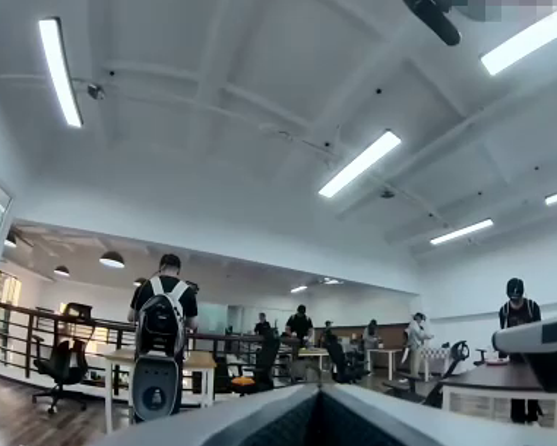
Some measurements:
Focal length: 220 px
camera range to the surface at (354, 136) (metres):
2.98
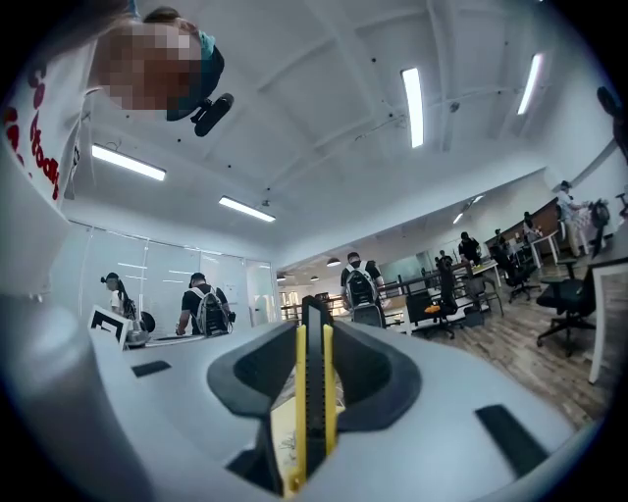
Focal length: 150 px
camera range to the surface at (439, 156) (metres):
2.43
